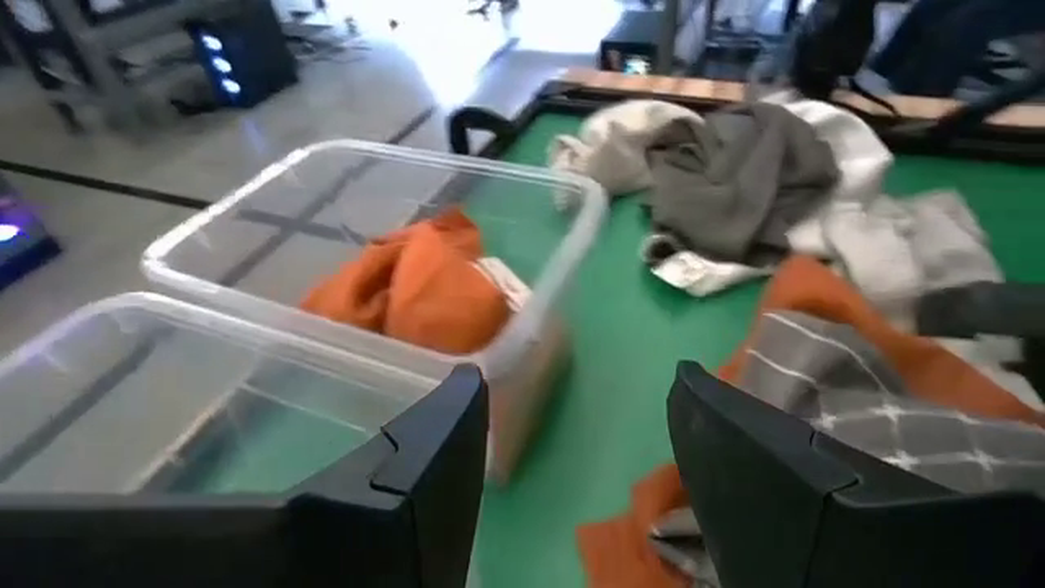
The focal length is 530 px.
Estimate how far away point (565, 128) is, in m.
0.759
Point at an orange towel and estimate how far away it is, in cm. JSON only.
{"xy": [412, 291], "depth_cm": 30.1}
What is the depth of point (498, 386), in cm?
25.5
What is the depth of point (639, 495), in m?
0.324
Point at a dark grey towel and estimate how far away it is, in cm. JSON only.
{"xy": [745, 170], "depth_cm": 50.7}
